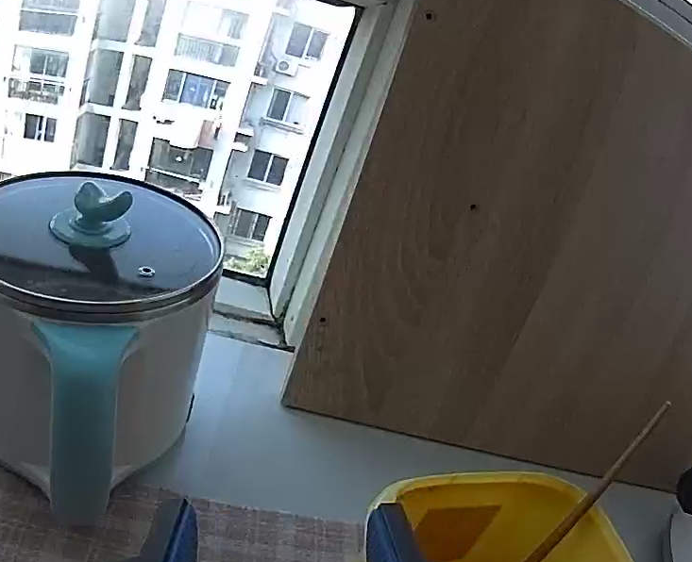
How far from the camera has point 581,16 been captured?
38.7cm

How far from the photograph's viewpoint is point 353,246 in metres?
0.435

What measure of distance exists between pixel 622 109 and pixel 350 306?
0.899ft

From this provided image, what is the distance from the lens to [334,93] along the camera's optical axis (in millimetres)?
485

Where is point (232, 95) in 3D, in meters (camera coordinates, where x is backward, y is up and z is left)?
(-0.496, 0.168, 0.096)

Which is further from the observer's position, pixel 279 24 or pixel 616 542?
pixel 279 24

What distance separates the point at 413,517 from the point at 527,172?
279 mm

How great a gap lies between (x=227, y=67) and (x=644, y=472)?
59.0 cm

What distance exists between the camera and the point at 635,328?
490mm

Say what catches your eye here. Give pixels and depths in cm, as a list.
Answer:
- teal handle (83, 341): 25.3 cm

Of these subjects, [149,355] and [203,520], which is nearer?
[149,355]

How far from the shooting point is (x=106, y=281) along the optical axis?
0.932 ft

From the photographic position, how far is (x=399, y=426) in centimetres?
49.8

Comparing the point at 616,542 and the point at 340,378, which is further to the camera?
the point at 340,378

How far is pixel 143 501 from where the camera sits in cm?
34.0

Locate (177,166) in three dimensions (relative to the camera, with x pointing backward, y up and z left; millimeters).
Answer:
(-523, 111, 154)

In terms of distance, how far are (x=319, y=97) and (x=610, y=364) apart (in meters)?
0.356

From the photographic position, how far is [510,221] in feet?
1.444
